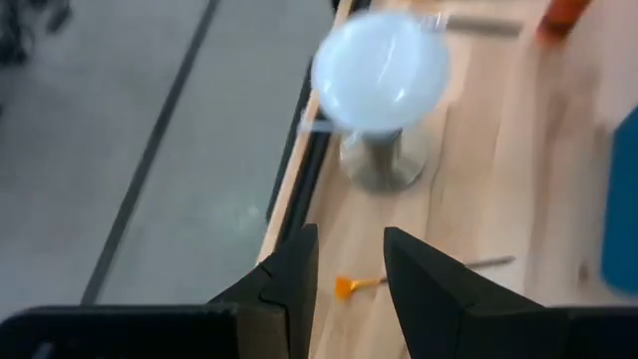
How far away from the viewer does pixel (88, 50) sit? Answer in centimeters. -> It's about 184.1 cm away.
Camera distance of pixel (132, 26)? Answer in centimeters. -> Somewhere near 180.5 cm.
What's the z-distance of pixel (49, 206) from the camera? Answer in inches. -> 63.3 in, roughly.
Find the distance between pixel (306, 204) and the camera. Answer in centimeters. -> It's 36.9 cm away.
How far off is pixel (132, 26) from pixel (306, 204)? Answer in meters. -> They're about 1.999 m apart.
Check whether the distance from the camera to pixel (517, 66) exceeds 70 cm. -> no
